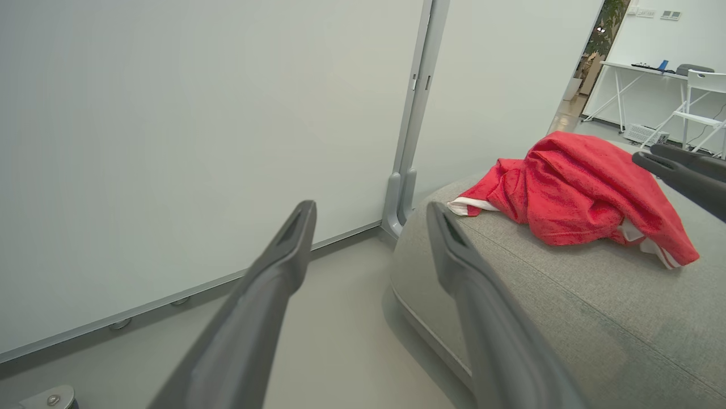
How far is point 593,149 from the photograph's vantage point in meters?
0.374

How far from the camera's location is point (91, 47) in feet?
1.021

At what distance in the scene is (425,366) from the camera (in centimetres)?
55.3

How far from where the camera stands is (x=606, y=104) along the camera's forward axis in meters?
3.109

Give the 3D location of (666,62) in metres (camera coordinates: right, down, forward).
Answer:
(2.981, -1.299, 2.543)

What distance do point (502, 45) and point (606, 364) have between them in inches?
32.61

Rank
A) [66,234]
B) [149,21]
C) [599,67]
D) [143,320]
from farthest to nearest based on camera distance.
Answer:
1. [599,67]
2. [143,320]
3. [66,234]
4. [149,21]

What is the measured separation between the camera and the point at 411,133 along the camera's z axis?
0.759 m

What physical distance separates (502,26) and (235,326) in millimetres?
963

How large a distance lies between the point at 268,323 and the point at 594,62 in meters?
4.634

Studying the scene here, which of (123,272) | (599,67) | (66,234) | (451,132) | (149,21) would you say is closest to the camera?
(149,21)

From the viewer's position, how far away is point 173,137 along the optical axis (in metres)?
0.413

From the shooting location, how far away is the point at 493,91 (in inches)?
35.07

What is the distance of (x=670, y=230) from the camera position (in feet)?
1.033

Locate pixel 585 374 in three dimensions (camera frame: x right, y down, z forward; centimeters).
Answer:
(25.6, 20.9, 30.4)

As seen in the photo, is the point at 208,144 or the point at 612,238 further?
the point at 208,144

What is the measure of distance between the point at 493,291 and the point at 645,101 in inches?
160.80

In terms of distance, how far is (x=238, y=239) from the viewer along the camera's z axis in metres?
0.569

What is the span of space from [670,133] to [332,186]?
3.556 meters

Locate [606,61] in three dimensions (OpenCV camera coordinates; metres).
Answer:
(2.770, -1.512, 3.037)

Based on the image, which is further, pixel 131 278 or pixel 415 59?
pixel 415 59

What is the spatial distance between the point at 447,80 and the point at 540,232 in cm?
51.2

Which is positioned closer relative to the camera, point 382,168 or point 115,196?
point 115,196
